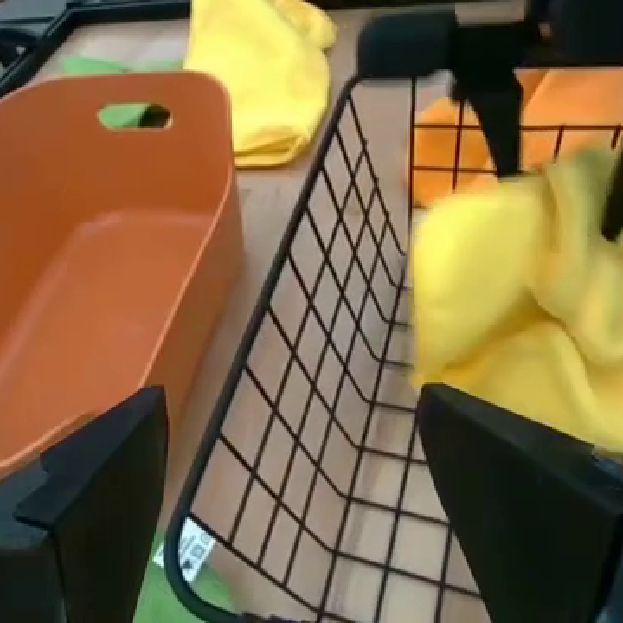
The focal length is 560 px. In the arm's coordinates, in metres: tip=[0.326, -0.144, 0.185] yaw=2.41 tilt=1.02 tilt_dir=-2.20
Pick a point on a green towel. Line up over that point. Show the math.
Green towel: pixel (120, 115)
Going straight down, the gripper lands at: (335, 614)
Gap right in the picture ≈ -0.121 m
Gap up in the picture ≈ 0.326 m
Picture right, in the arm's axes = (cos(yaw), sin(yaw)) = (cos(2.41), sin(2.41)) = (-0.744, 0.668)
Picture up, in the arm's axes = (-sin(yaw), cos(yaw)) = (-0.668, -0.744)
Move = gap right · picture right + gap up · picture up = -0.121 · (-0.744, 0.668) + 0.326 · (-0.668, -0.744) = (-0.128, -0.323) m
Goal = tip + move = (0.326, -0.144) + (-0.128, -0.323) = (0.198, -0.467) m
Distance to move = √((-0.128)² + (-0.323)²) = 0.347 m
Already lined up (within 0.02 m)? 0.347 ≥ 0.02, so no
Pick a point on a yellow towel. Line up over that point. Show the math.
Yellow towel: pixel (554, 310)
Going straight down, the gripper lands at: (335, 614)
Gap right in the picture ≈ 0.106 m
Gap up in the picture ≈ 0.094 m
Picture right, in the arm's axes = (cos(yaw), sin(yaw)) = (cos(2.41), sin(2.41)) = (-0.744, 0.668)
Picture up, in the arm's axes = (-sin(yaw), cos(yaw)) = (-0.668, -0.744)
Move = gap right · picture right + gap up · picture up = 0.106 · (-0.744, 0.668) + 0.094 · (-0.668, -0.744) = (-0.142, 0.001) m
Goal = tip + move = (0.326, -0.144) + (-0.142, 0.001) = (0.184, -0.143) m
Distance to move = √((-0.142)² + 0.001²) = 0.142 m
Already lined up (within 0.02 m)? 0.142 ≥ 0.02, so no
